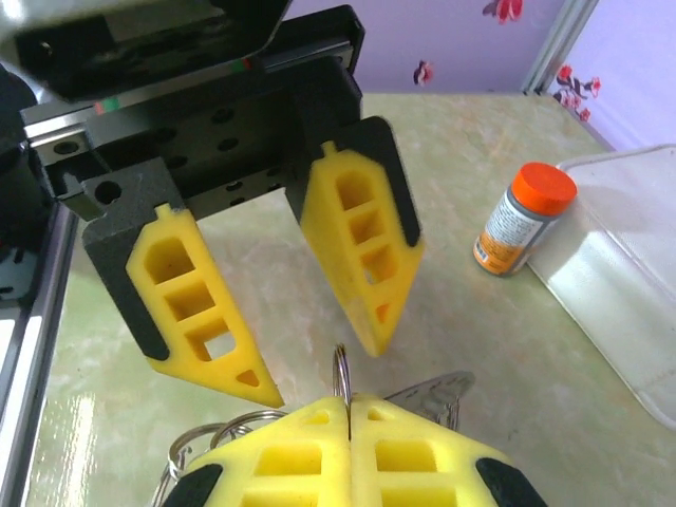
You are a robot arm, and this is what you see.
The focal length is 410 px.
Compared with the spot now at the image centre, does the smooth white case seen at (623, 318) slip out of the picture later or earlier when the camera turns right?
later
Suppose the image is mirrored across its horizontal midline. Is the orange-capped bottle seen at (523, 217) then right or left of centre?
right
If you covered the left half of this photo with your hand, would most of the orange-capped bottle seen at (523, 217) still be visible?
yes
